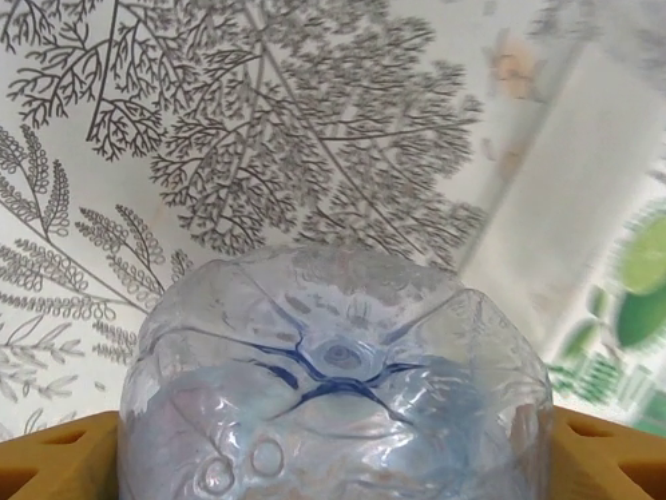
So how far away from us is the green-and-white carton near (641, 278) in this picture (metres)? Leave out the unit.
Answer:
0.140
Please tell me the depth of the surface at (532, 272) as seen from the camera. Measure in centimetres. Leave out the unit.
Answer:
13.8
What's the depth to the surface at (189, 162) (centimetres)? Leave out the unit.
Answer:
12.3
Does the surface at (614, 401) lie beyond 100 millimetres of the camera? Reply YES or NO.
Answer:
YES
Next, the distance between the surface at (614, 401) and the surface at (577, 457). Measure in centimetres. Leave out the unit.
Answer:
9.5
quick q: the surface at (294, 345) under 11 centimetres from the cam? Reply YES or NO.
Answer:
YES
